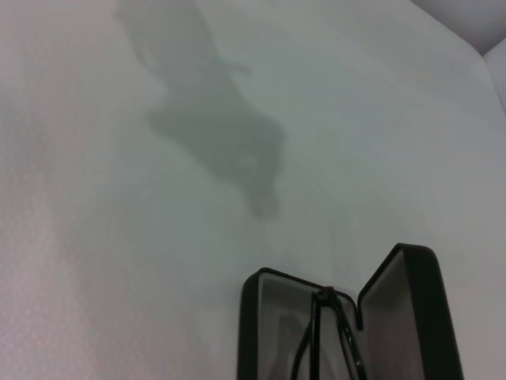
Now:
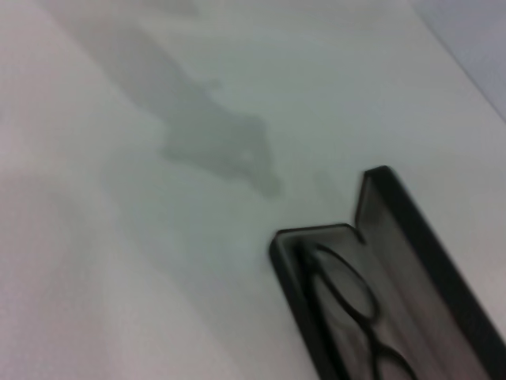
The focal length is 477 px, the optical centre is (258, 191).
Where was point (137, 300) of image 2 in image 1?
[51, 307]
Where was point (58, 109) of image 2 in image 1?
[72, 27]
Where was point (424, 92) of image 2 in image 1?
[483, 187]
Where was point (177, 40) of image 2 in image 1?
[245, 15]
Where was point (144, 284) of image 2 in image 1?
[70, 288]
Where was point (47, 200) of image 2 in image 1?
out of view
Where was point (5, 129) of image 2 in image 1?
out of view
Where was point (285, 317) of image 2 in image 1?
out of view
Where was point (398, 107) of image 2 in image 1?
[453, 193]
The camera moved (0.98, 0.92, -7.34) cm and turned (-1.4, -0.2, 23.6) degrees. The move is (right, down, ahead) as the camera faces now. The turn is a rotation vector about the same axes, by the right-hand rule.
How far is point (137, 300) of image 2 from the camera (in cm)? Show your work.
In image 1: (51, 307)
Lens distortion: small
Without the rotation = (51, 307) rotated by (1.4, 0.2, -23.6) degrees = (115, 367)
Disparity in y = 367 - 300 = 67 px
Pixels from centre = 367 - 191 = 176 px
Depth = (focal length * move down - pixels from centre * move ahead) / disparity = (477 * 0.92 - 176 * (-7.34)) / 67 = (438.84 - (-1291.84)) / 67 = 1730.68 / 67 = 25.8 cm
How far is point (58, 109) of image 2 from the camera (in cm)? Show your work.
In image 1: (72, 27)
Lens distortion: small
Without the rotation = (72, 27) rotated by (1.4, 0.2, -23.6) degrees = (20, 103)
Disparity in x = 20 - 58 = -38 px
Pixels from centre = 20 - 258 = -238 px
Depth = (focal length * move right - pixels from centre * move ahead) / disparity = (477 * 0.98 - (-238) * (-7.34)) / (-38) = (467.46 - 1746.92) / (-38) = -1279.46 / (-38) = 33.7 cm
